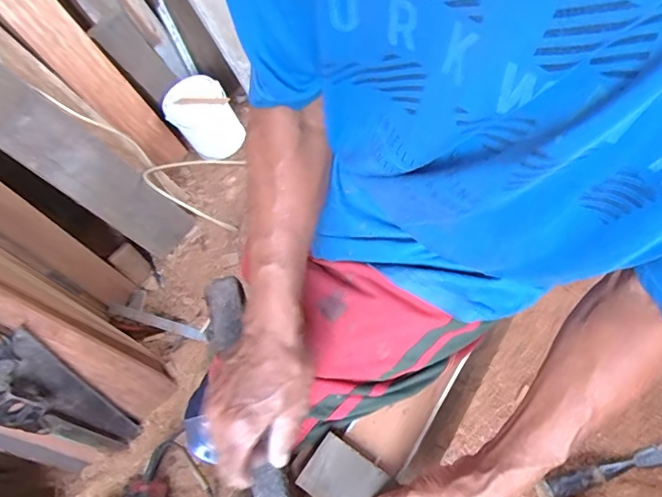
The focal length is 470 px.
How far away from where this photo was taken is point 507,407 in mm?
750

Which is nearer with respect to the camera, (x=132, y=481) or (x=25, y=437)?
(x=25, y=437)

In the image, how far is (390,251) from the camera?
1.480 ft

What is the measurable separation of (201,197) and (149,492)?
2.527 ft

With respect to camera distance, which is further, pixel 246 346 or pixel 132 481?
pixel 132 481

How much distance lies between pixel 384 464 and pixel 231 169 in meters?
1.155

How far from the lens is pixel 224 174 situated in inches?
57.87

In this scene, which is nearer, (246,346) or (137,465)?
(246,346)

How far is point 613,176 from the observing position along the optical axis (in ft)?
0.817

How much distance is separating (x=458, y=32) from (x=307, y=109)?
187 mm

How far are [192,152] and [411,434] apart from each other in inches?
51.75

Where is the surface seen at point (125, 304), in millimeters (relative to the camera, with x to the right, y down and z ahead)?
(-535, 144, 1271)

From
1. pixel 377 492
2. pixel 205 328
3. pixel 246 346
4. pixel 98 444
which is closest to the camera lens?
pixel 246 346

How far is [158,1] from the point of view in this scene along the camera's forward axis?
1573 millimetres

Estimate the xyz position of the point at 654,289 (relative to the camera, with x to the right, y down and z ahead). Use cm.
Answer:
(23.9, 3.0, 33.1)

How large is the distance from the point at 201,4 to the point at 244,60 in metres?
0.203

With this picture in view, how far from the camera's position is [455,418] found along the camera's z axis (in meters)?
0.555

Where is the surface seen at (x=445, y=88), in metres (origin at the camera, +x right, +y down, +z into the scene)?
(0.068, -0.094, 0.266)

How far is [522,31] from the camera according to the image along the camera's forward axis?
0.207 m

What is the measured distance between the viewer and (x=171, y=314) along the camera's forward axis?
1272mm

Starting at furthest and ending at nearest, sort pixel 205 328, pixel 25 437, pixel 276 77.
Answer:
pixel 205 328 → pixel 25 437 → pixel 276 77

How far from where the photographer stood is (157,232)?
130.3cm

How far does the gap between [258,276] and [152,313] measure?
96.3 centimetres
